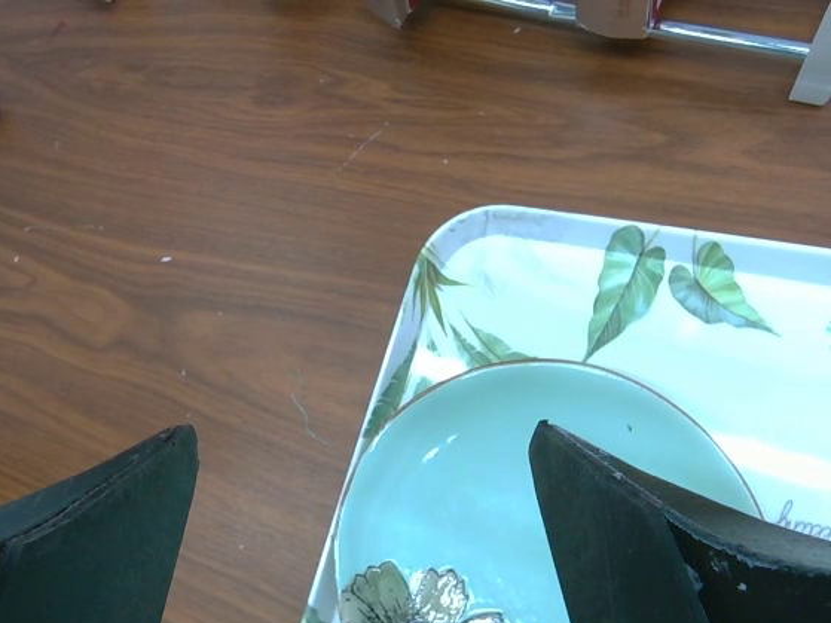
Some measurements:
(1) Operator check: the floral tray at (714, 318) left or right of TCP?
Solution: Right, as far as I can tell.
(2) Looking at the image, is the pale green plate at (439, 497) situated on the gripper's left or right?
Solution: Hmm, right.
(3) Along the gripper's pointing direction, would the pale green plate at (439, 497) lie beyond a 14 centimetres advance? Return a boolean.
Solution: false
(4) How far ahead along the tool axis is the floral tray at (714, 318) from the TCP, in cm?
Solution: Approx. 12.1 centimetres.
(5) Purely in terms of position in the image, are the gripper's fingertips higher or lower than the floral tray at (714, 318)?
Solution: The gripper's fingertips are lower in the image.
